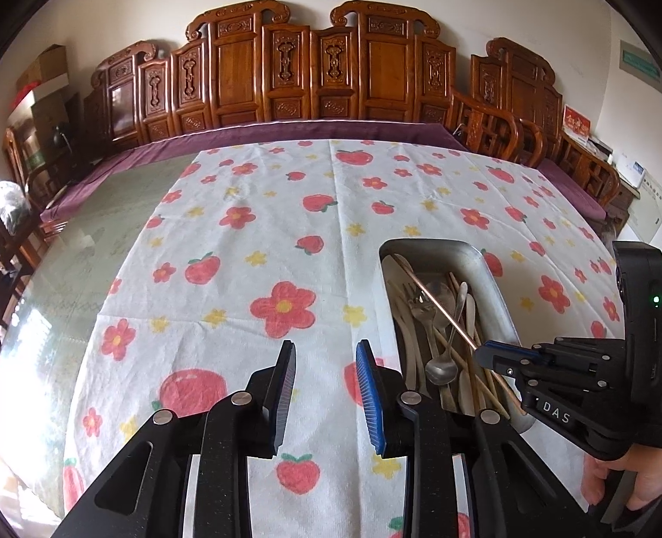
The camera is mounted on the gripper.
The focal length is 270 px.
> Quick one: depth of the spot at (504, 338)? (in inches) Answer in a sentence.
The spot at (504, 338) appears at a camera distance of 8.3 inches.
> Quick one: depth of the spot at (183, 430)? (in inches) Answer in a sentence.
The spot at (183, 430) appears at a camera distance of 2.5 inches.
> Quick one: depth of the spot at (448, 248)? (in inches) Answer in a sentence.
The spot at (448, 248) appears at a camera distance of 10.9 inches.
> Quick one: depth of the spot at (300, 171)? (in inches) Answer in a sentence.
The spot at (300, 171) appears at a camera distance of 18.8 inches.
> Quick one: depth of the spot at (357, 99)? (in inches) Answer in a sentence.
The spot at (357, 99) appears at a camera distance of 41.3 inches.
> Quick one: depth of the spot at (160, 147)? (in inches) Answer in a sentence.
The spot at (160, 147) appears at a camera distance of 38.0 inches.
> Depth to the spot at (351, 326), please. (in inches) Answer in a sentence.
Judging by eye, the spot at (351, 326) is 10.3 inches from the camera.
